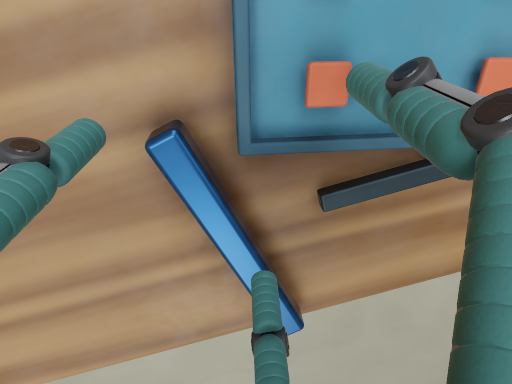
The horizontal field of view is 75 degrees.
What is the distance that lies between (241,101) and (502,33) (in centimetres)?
15.2

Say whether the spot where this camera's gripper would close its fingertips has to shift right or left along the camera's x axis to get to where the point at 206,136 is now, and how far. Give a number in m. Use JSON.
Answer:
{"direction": "left", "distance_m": 0.024}

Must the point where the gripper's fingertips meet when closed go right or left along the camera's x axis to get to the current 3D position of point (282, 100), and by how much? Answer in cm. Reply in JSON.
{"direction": "right", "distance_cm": 2.4}

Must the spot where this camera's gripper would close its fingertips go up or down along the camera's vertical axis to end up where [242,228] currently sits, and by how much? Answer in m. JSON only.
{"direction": "down", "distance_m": 0.033}

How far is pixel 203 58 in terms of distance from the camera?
0.194 meters

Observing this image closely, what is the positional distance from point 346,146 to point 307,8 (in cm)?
7.8

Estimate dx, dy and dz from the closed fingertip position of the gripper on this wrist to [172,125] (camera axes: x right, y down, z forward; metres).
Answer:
(-0.041, -0.031, 0.027)

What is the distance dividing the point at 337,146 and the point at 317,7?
0.075 meters

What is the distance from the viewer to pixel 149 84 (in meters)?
0.197

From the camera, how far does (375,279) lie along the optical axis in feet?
0.967

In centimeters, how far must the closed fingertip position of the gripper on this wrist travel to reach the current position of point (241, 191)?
7.2

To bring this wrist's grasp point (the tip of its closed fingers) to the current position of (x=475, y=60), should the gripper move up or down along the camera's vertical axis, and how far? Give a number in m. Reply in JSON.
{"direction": "up", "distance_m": 0.069}

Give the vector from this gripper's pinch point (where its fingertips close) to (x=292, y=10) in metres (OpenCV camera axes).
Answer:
(0.027, -0.086, 0.004)

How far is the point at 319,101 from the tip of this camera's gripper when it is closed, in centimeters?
6.2

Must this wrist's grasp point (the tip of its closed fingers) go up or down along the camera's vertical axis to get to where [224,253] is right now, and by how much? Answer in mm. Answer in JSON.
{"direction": "down", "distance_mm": 51}

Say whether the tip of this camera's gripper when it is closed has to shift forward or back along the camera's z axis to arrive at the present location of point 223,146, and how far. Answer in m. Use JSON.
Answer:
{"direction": "forward", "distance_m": 0.054}

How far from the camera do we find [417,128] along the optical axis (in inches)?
3.40

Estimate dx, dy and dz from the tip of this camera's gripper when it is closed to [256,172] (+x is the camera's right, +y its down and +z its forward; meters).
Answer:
(0.009, -0.006, 0.066)

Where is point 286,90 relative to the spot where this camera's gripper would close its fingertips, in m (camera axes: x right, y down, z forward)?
(0.026, -0.050, 0.023)

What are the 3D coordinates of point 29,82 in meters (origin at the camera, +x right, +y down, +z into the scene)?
(-0.130, -0.063, 0.190)
